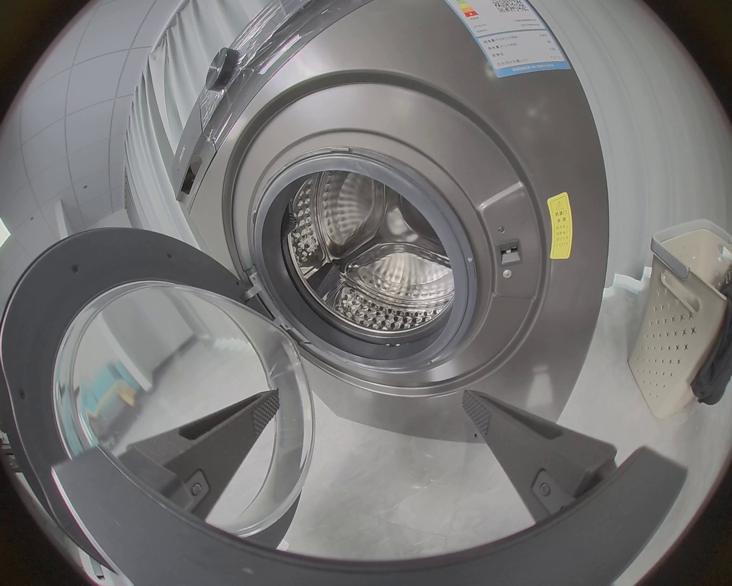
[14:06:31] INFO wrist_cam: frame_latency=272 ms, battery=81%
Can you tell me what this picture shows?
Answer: A wide-angle view from a gripper facing a grey front-loading washing machine with its round door open and its metal drum visible, with a beige laundry basket off to the right.
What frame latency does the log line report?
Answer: The log line reports a frame latency of 272 ms.
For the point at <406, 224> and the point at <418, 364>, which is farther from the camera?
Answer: My answer is the point at <406, 224>.
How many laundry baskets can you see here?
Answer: Just one
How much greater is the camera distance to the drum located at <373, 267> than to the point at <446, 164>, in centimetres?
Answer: Depth difference is 43.0 cm.
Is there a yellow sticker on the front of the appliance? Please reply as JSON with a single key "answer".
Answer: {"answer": "yes"}
